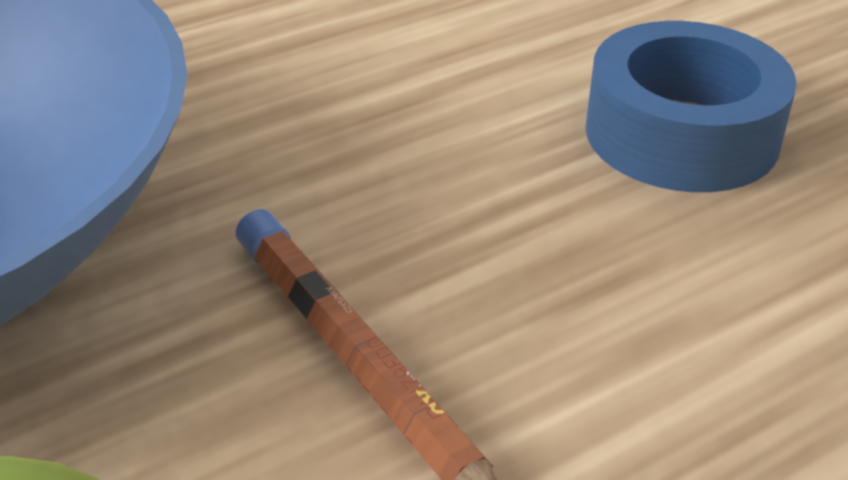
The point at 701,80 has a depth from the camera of 30.7 cm.
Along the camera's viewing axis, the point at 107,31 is 27.4 cm out.
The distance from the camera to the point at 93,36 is 27.7 cm.
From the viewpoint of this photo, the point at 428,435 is 21.1 cm away.
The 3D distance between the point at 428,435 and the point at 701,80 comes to 14.1 cm.
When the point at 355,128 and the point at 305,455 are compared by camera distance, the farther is the point at 355,128.
